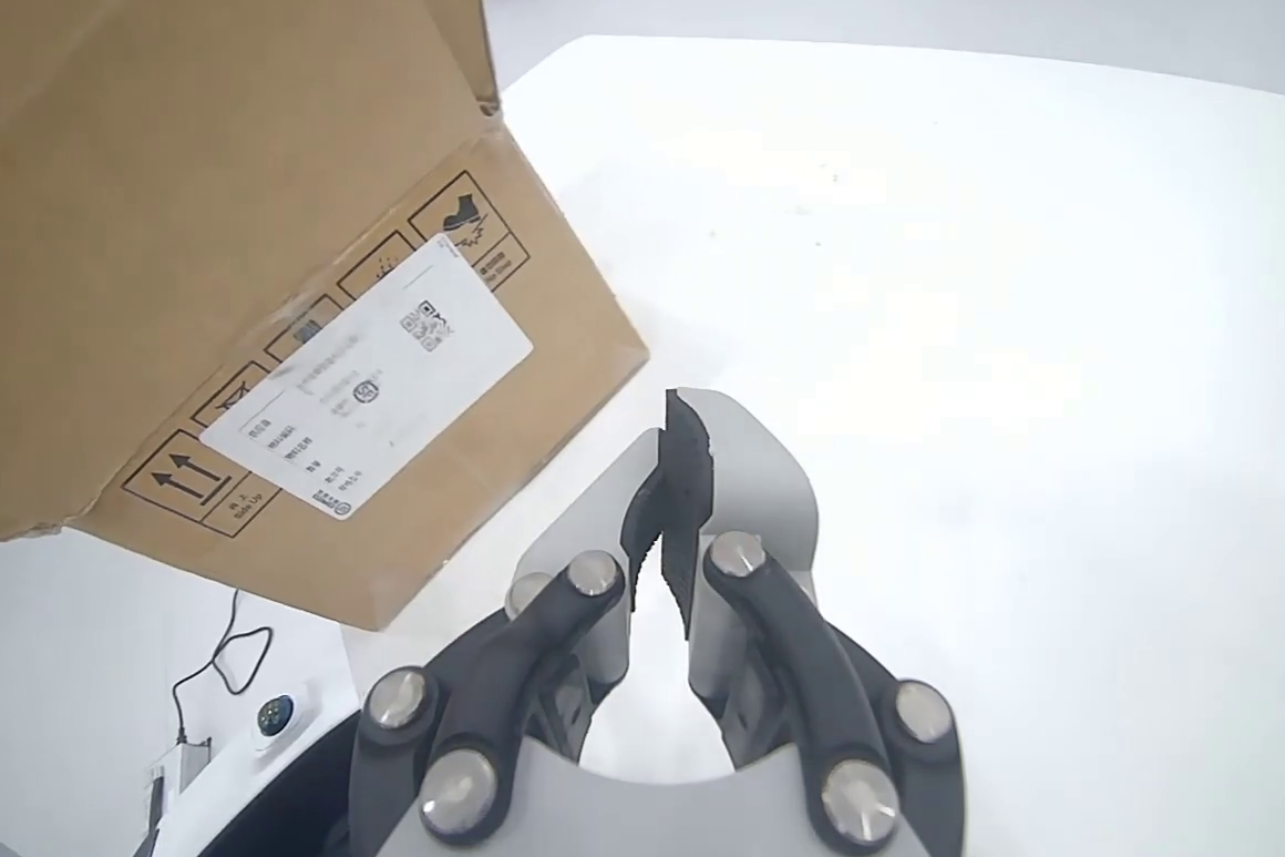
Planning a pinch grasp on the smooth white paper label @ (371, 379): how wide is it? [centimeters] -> Probably around 7.6 centimeters.
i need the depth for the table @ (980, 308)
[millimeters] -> Roughly 264 millimeters from the viewpoint.
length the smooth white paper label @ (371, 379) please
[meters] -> Around 0.131 meters, longest side.
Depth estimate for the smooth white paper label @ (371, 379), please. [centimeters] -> Its depth is about 24.6 centimeters.
